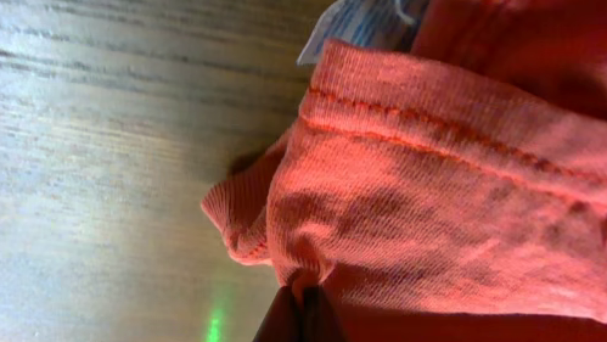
<question>Find out if the spot at (180,219) is farther than 0.06 m from the camera
A. Yes
B. No</question>
<answer>A.</answer>
<question>Find out if the spot at (89,234) is farther than 0.3 m from the camera
A. No
B. Yes</question>
<answer>A.</answer>
<question>Find out if the spot at (566,230) is farther than 0.072 m from the camera
A. Yes
B. No</question>
<answer>A.</answer>
<question>Find out if the spot at (522,78) is farther than 0.05 m from the camera
A. Yes
B. No</question>
<answer>A.</answer>
<question>Find out if the spot at (158,128) is farther than 0.04 m from the camera
A. Yes
B. No</question>
<answer>A.</answer>
<question>Find out if the spot at (153,178) is farther than 0.3 m from the camera
A. Yes
B. No</question>
<answer>B.</answer>
<question>I want to know how far the spot at (89,234) is from the spot at (153,178).
A. 0.054 m
B. 0.025 m
C. 0.037 m</question>
<answer>A.</answer>
<question>Say the depth of the spot at (431,217).
A. 0.199 m
B. 0.095 m</question>
<answer>B.</answer>
